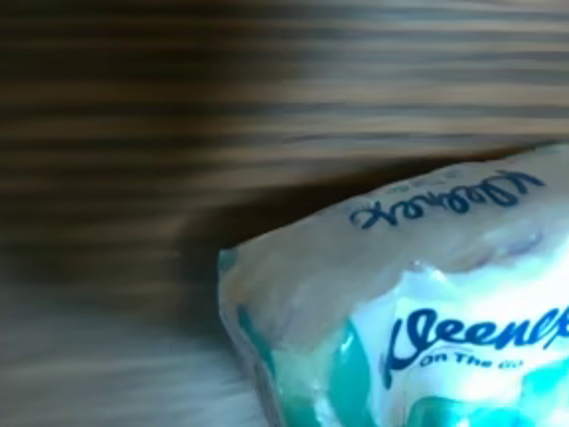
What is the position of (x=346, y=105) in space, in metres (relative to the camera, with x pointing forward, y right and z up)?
(0.082, 0.008, 0.014)

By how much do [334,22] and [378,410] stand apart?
1.80 inches

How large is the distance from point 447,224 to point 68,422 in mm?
66

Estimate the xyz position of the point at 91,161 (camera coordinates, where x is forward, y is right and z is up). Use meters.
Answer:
(0.082, -0.023, 0.006)

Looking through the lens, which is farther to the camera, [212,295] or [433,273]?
[212,295]

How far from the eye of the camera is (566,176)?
8.2 centimetres

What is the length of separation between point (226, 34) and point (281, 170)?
18mm

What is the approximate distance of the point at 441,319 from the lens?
73 millimetres

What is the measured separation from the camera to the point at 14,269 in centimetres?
8.8

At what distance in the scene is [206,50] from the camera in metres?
0.077

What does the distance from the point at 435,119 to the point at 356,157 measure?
0.012 m

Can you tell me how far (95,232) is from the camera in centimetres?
8.7

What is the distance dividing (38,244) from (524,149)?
67mm

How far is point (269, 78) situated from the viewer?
0.080m

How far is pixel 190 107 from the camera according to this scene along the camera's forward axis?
0.264 feet

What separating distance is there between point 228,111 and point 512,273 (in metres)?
0.040

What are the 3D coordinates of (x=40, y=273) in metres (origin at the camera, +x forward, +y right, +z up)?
(0.089, -0.032, -0.008)

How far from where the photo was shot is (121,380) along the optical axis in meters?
0.099

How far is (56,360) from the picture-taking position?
96 mm
